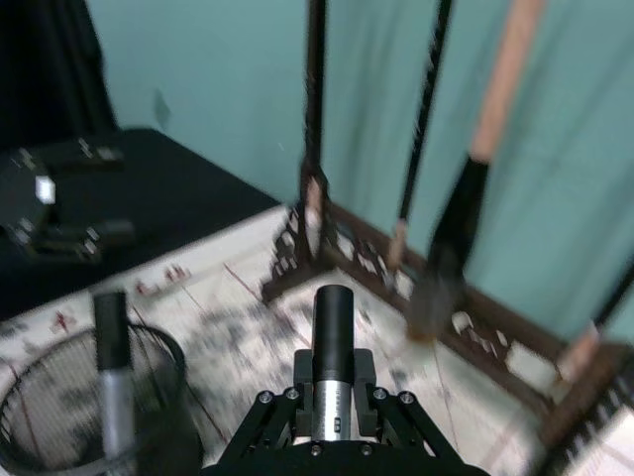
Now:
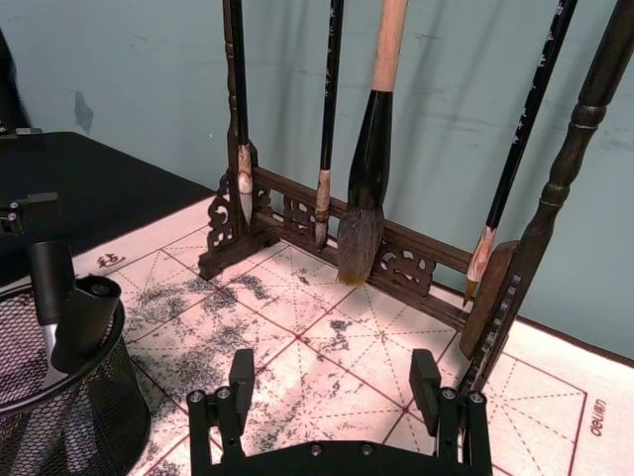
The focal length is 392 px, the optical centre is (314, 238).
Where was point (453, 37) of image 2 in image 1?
[565, 75]
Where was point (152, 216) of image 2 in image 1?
[218, 228]
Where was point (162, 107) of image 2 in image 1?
[236, 114]
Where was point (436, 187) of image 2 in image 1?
[523, 236]
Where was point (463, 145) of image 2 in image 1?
[561, 195]
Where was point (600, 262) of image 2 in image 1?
out of view
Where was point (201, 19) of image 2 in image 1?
[281, 31]
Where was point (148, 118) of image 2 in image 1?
[221, 123]
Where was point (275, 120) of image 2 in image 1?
[349, 141]
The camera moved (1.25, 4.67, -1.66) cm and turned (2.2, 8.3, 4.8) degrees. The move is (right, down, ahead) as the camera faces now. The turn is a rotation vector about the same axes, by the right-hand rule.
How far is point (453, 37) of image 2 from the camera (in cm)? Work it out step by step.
Same point in image 1: (565, 75)
Lens distortion: small
Without the rotation = (565, 75) rotated by (-2.2, -8.3, -4.8) degrees = (476, 87)
Disparity in y = 87 - 37 = 50 px
Pixels from centre = 87 - 238 = -151 px
Depth = (focal length * move down - pixels from centre * move ahead) / disparity = (392 * 4.67 - (-151) * (-1.66)) / 50 = (1830.64 - 250.66) / 50 = 1579.98 / 50 = 31.6 cm
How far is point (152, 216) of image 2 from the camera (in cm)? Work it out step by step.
Same point in image 1: (218, 228)
Lens distortion: small
Without the rotation = (218, 228) rotated by (-2.2, -8.3, -4.8) degrees = (155, 254)
Disparity in y = 254 - 216 = 38 px
Pixels from centre = 254 - 238 = 16 px
Depth = (focal length * move down - pixels from centre * move ahead) / disparity = (392 * 4.67 - 16 * (-1.66)) / 38 = (1830.64 - (-26.56)) / 38 = 1857.2 / 38 = 48.9 cm
